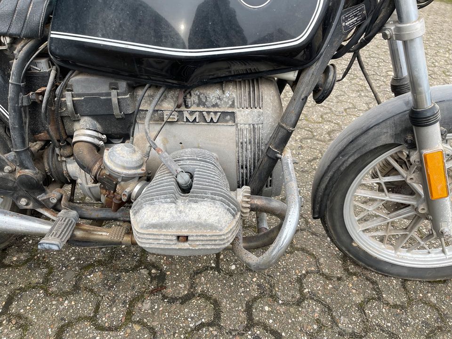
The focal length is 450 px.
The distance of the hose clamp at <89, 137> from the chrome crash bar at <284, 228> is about 0.469 metres.
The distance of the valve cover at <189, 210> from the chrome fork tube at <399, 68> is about 0.584 metres.
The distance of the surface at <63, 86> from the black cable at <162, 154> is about 0.265 metres.
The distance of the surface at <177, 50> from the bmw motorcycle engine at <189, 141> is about 0.227 metres.
